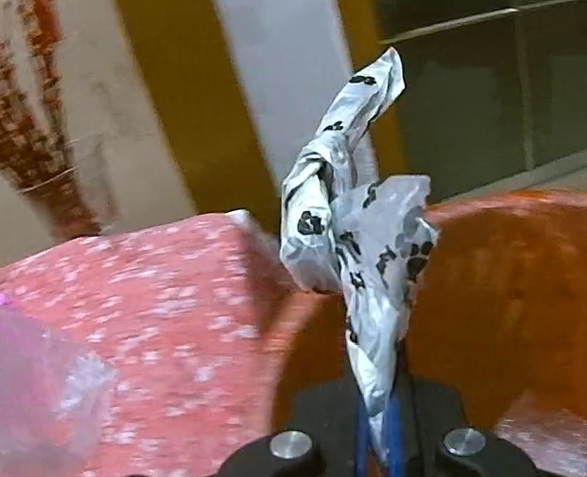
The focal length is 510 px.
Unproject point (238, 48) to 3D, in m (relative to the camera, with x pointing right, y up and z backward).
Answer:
(-0.104, 0.329, -0.841)

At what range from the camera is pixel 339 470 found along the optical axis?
3.07 inches

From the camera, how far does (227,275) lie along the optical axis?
0.359 meters

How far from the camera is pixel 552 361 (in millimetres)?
349

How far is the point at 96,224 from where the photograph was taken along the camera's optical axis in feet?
2.089

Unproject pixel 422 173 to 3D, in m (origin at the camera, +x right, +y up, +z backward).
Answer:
(0.355, 0.180, -1.369)

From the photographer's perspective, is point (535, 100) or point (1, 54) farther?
point (535, 100)

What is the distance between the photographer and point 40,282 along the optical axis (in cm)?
41.1

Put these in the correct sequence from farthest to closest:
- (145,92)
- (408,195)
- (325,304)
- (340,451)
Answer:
1. (145,92)
2. (325,304)
3. (408,195)
4. (340,451)

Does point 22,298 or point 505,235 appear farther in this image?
point 22,298

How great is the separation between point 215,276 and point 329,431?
0.915 feet

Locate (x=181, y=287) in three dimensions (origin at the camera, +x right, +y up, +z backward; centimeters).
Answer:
(-8.1, -3.5, -35.6)

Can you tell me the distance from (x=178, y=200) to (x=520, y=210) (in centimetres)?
78.0

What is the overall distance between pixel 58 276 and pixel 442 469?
406 millimetres

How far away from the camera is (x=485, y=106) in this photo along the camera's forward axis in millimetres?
1284

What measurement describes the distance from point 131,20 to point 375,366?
83.8 cm

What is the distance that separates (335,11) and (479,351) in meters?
0.675

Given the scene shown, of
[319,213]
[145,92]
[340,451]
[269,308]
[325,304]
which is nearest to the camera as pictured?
[340,451]

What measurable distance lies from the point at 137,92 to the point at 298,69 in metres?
0.294

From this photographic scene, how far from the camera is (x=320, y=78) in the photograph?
89.0cm

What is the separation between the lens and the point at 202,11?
0.787 metres

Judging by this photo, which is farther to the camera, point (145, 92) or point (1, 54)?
point (145, 92)

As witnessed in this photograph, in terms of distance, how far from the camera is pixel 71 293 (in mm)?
388
